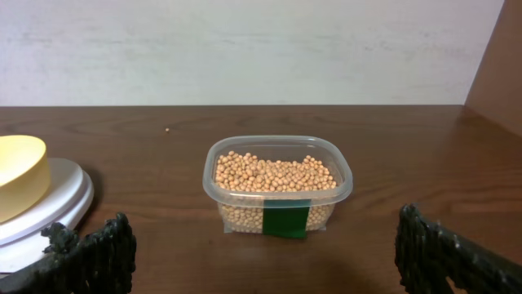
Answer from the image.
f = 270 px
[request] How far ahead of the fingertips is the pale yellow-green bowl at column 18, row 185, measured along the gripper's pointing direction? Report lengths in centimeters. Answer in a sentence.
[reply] Moving straight along its axis, the tool tip reaches the level of the pale yellow-green bowl after 13.8 centimeters.
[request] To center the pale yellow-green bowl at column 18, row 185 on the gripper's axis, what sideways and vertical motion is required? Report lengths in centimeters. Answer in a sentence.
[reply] The alignment correction needed for the pale yellow-green bowl at column 18, row 185 in the gripper frame is 23.0 centimeters to the left and 6.8 centimeters down.
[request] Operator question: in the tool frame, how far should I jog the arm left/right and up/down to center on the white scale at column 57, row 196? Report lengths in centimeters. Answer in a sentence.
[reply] The in-plane displacement from the gripper axis to the white scale at column 57, row 196 amounts to 22.7 centimeters to the left and 10.3 centimeters down.
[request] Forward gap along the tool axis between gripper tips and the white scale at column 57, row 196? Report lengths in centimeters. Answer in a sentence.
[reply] Along the gripper's pointing direction, the white scale lies ahead of the fingertips by 17.0 centimeters.
